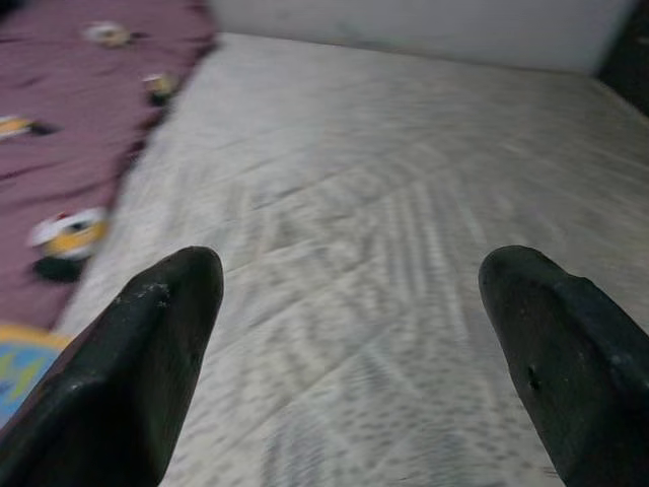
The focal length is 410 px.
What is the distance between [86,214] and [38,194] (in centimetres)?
7.8

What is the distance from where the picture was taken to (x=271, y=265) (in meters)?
0.556

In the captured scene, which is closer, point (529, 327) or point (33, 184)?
point (529, 327)

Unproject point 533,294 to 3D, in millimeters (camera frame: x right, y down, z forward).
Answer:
(38, 9, 76)

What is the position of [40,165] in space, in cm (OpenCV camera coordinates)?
(-43.2, -11.8, 61.7)

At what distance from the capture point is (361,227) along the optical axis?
634 mm

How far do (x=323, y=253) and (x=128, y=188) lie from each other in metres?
0.327

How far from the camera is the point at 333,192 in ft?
2.284

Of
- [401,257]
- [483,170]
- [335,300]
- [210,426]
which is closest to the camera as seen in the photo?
[210,426]

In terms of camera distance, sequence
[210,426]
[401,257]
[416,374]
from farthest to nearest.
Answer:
[401,257]
[416,374]
[210,426]

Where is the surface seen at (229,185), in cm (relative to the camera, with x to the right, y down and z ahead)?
(-16.1, -9.7, 67.8)

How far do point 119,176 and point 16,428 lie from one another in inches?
26.29

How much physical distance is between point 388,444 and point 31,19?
118.2 centimetres

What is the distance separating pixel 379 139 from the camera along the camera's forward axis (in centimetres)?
85.4

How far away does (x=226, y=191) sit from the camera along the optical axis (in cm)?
66.6

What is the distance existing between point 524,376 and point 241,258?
19.76 inches

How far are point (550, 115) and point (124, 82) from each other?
1.009 m

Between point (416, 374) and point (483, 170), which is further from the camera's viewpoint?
point (483, 170)

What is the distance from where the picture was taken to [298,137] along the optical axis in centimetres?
81.9

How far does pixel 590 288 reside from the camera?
7.1 cm

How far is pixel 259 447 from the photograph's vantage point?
383mm

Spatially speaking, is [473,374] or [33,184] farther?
[33,184]

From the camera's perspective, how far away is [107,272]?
0.517 meters
